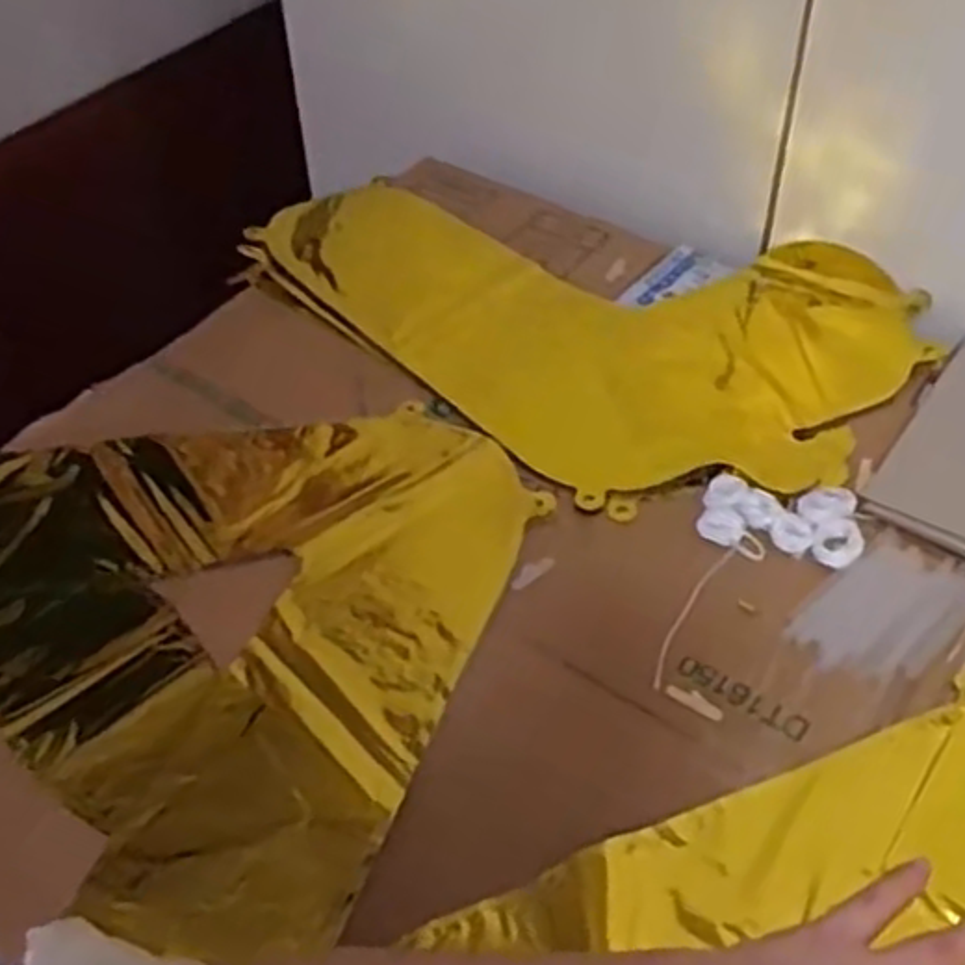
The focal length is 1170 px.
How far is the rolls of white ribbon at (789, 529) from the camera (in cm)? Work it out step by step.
Edge pixels: (697, 518), (865, 543)
Real size ≈ 8.7 cm
Size in pixels = √((865 - 697)² + (543 - 518)²) = 170 px
Depth = focal length · real size / size in pixels = 1170 · 8.7 / 170 = 59.9 cm
